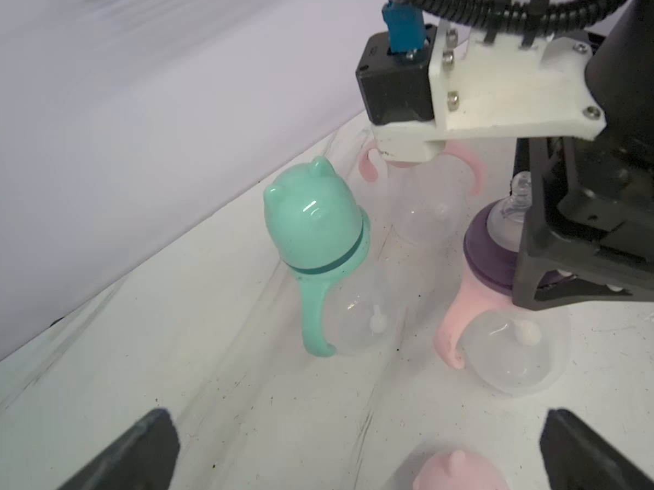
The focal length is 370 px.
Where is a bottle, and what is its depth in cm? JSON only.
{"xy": [317, 222], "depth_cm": 24.3}
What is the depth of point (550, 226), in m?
0.14
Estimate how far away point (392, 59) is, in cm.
14.6
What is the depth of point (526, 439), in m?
0.28
